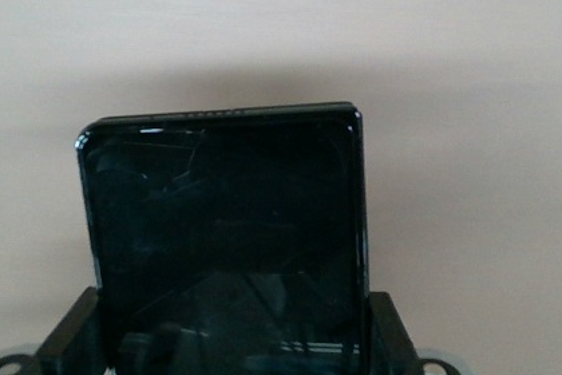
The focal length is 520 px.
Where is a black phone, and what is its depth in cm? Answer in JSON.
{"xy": [229, 231], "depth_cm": 13.1}
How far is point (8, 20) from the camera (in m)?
0.207
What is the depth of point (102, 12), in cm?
20.8
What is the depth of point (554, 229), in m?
0.233
